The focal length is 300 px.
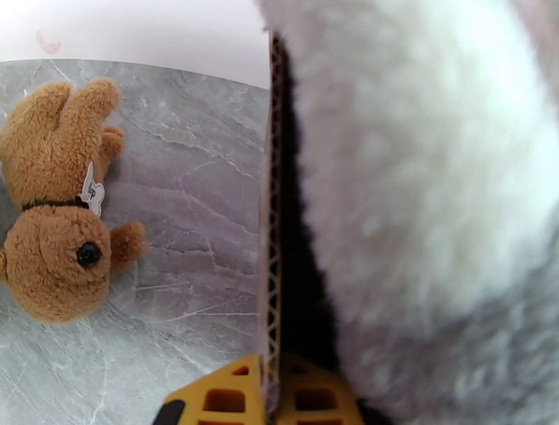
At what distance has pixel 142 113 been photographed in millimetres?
377

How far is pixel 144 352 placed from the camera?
260 millimetres

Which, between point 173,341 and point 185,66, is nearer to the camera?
point 173,341

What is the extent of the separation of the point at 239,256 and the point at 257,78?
345 millimetres

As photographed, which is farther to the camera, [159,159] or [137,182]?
[159,159]

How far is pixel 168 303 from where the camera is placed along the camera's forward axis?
11.71 inches

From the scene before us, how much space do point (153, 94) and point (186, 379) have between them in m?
0.399

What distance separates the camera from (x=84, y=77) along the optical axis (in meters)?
0.345

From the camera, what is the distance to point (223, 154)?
16.63 inches

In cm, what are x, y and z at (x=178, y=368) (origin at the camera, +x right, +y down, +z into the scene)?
(-10.1, 16.0, 27.1)

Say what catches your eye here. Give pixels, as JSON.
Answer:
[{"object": "plush", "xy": [434, 174]}]

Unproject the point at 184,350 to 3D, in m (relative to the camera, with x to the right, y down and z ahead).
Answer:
(-0.096, 0.143, 0.282)

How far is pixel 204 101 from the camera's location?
0.447 metres

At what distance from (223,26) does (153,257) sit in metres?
0.365

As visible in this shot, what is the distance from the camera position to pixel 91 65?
360 millimetres

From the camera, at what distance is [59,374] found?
198mm

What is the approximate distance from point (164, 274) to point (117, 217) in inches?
3.43

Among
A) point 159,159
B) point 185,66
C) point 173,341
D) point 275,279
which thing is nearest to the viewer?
point 275,279
